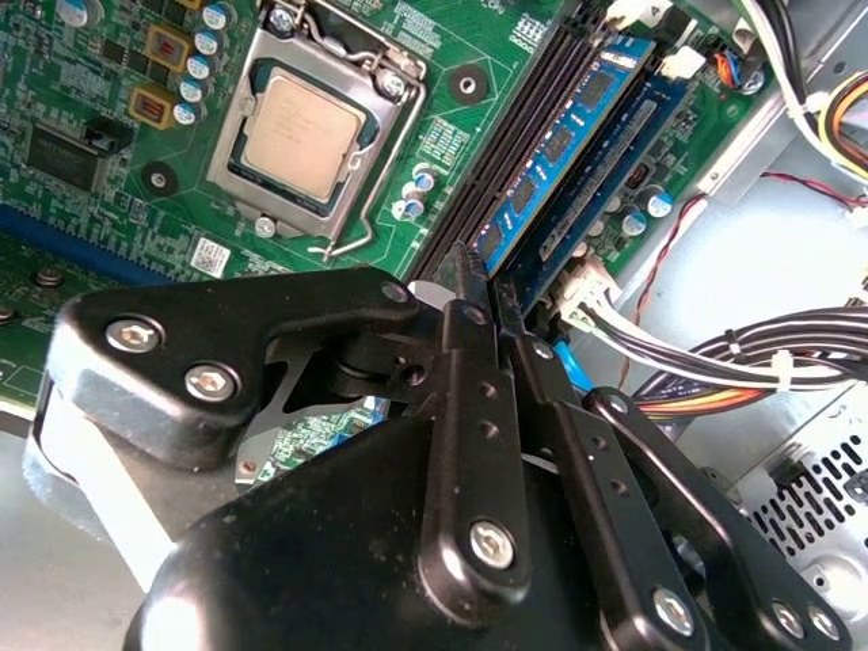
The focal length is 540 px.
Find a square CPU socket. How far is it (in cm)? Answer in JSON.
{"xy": [301, 129], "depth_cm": 16.3}
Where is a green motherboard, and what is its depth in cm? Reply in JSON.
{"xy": [83, 68], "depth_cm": 15.8}
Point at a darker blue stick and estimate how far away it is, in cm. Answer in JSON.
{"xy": [619, 168], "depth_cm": 14.8}
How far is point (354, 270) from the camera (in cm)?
11.7
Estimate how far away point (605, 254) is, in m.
0.18
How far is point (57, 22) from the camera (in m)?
0.15
